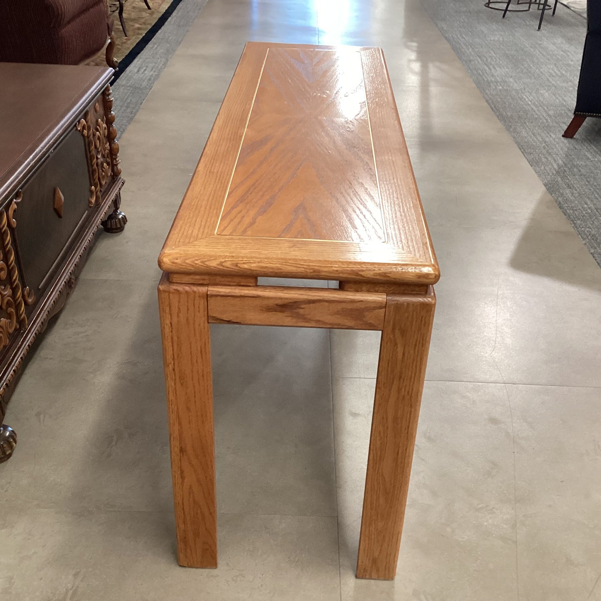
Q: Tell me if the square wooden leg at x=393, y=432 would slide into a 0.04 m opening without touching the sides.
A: No
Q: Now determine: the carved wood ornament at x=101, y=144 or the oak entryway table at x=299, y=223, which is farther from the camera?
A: The carved wood ornament
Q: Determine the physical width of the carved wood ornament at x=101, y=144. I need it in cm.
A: 8.6 cm
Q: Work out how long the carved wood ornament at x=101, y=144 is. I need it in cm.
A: 33.8 cm
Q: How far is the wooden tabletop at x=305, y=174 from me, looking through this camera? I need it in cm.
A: 196.7 cm
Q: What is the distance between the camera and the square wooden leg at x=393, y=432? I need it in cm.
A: 178.1 cm
